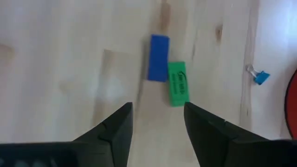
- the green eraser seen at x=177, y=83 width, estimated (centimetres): 2.0
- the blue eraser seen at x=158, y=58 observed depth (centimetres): 16.4
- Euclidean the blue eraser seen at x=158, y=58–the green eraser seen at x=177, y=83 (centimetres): 3.4
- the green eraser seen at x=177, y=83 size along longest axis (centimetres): 4.9
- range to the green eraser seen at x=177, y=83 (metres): 0.165
